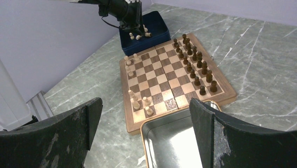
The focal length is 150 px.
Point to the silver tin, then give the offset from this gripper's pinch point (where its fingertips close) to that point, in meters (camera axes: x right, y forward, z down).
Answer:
(171, 140), offset (0.055, 0.216, 0.119)

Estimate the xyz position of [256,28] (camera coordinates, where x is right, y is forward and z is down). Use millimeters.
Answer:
(351, 502, -186)

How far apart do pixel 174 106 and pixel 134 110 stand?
11.4 cm

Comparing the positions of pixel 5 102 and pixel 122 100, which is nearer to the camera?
pixel 5 102

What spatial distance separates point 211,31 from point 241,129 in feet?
1.833

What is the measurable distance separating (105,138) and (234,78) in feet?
1.298

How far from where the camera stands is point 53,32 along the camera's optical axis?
22.76 inches

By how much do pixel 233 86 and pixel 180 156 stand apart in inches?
8.93

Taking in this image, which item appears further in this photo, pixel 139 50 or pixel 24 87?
pixel 24 87

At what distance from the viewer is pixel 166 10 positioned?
0.737 metres

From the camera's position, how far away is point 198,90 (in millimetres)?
398

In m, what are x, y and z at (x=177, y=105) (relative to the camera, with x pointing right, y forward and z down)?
(0.067, 0.392, 0.057)

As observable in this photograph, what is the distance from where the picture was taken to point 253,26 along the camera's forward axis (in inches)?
20.10

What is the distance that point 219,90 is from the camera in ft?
1.249

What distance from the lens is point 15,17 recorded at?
48.9 cm

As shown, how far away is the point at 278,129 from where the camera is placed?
324mm

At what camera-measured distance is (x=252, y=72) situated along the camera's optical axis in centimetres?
41.2

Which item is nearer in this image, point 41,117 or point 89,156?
point 89,156
